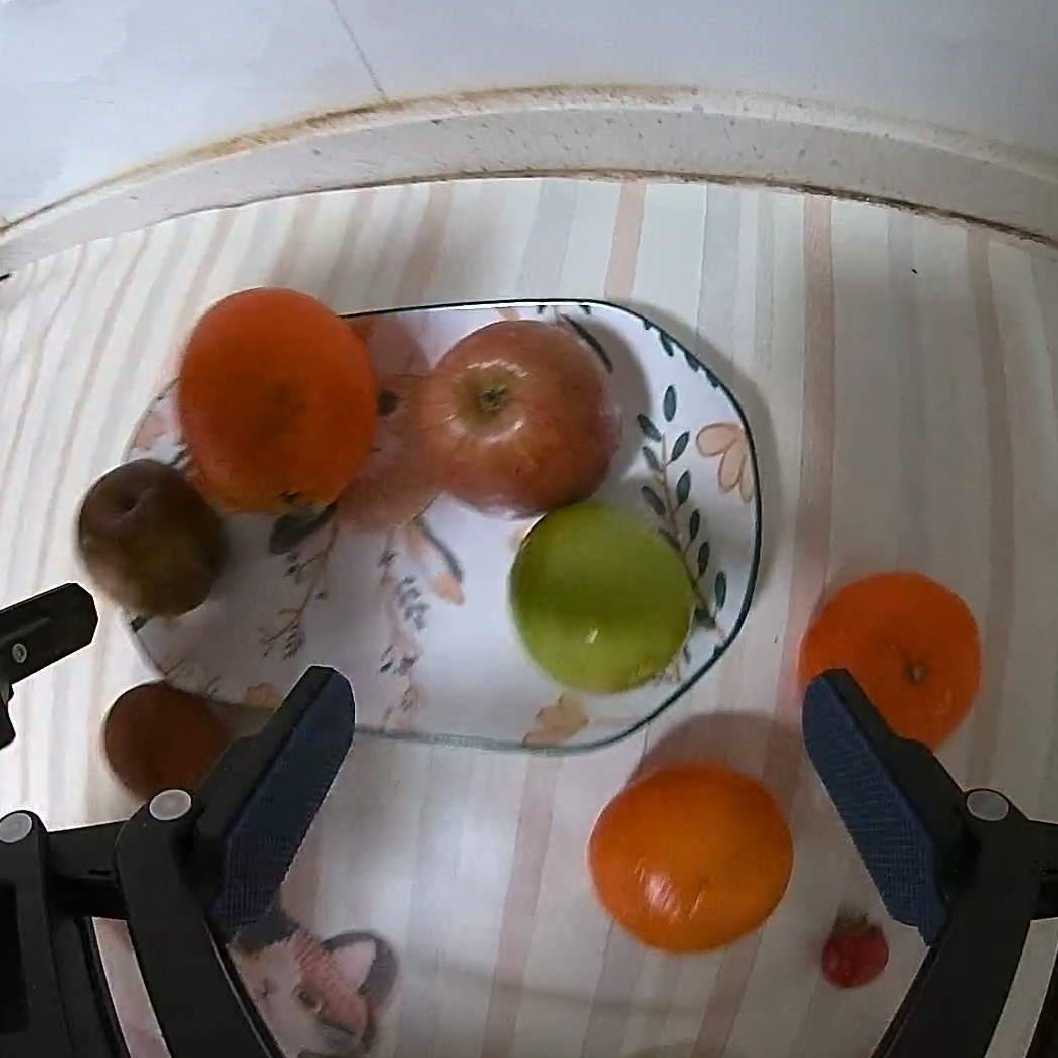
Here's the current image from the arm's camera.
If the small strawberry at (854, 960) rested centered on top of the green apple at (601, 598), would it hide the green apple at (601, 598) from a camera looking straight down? no
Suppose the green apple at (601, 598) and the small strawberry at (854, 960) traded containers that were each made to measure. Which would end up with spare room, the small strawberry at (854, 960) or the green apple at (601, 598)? the small strawberry
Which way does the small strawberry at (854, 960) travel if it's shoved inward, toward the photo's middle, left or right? left
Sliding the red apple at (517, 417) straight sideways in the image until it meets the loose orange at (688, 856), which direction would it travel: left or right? right
